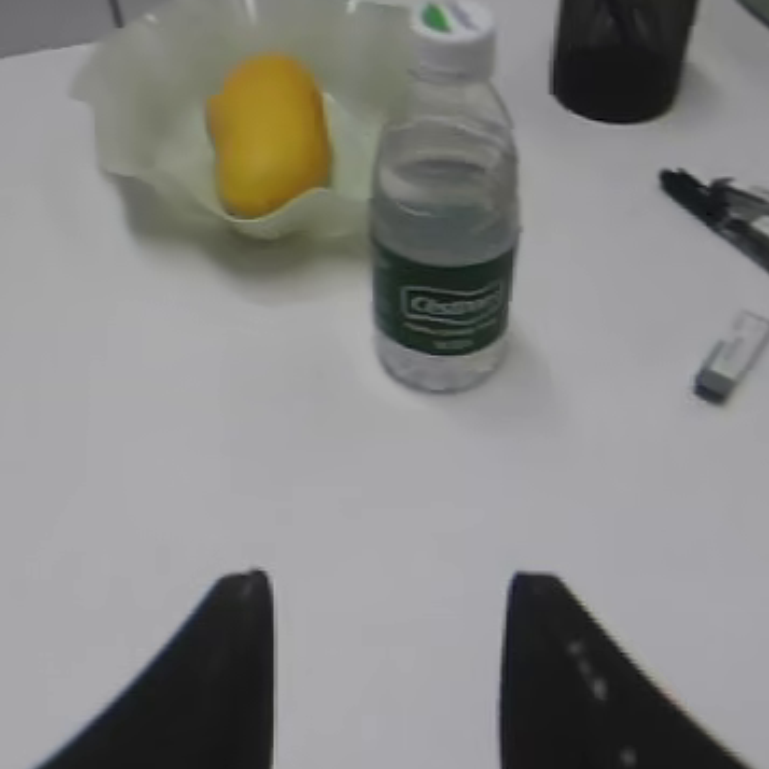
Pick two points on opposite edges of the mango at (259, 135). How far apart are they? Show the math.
Actual size ≈ 5.7 cm
Opposite edges: (213, 144), (323, 123)
Apparent size = √((323 − 213)² + (144 − 123)²) = 112 px
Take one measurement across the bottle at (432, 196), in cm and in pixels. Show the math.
Actual size ≈ 5.5 cm
Opposite edges: (373, 196), (515, 196)
Apparent size = 515 − 373 = 142 px
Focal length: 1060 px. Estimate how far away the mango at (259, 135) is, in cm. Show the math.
Distance = focal length × actual size ÷ apparent size = 1060 × 5.7 ÷ 112 = 53.9 cm
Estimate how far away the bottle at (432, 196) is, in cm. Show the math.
Distance = focal length × actual size ÷ apparent size = 1060 × 5.5 ÷ 142 = 41.1 cm
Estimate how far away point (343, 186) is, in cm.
57.3
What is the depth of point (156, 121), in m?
0.588
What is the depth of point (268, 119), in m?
0.530
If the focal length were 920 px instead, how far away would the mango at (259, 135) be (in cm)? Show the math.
Distance = focal length × actual size ÷ apparent size = 920 × 5.7 ÷ 112 = 46.8 cm
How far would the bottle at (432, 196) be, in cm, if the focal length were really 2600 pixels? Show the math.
Distance = focal length × actual size ÷ apparent size = 2600 × 5.5 ÷ 142 = 100.7 cm
